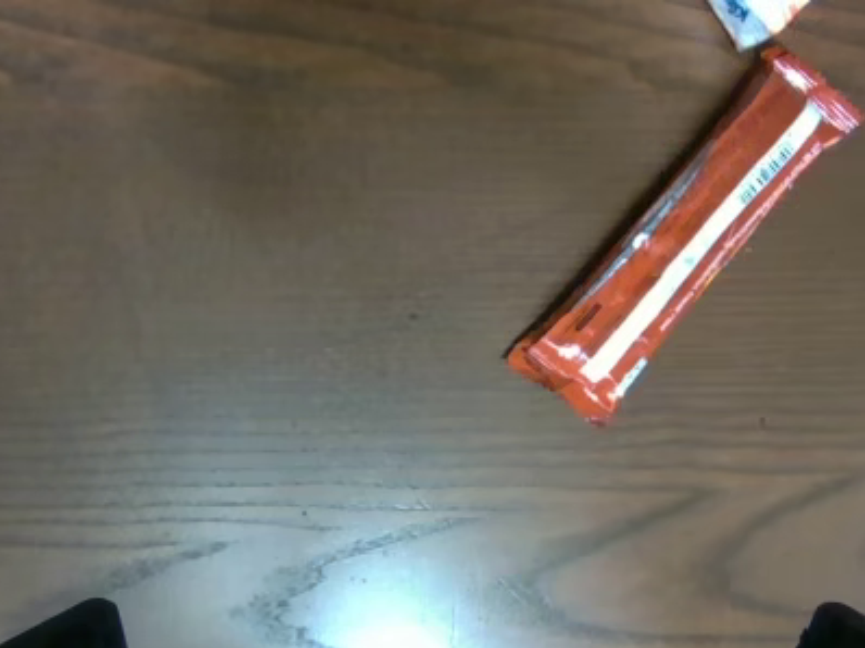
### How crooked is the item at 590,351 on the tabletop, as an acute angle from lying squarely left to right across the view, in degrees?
50

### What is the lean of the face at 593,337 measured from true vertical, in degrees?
82

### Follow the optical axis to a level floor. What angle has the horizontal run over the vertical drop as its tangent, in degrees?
10

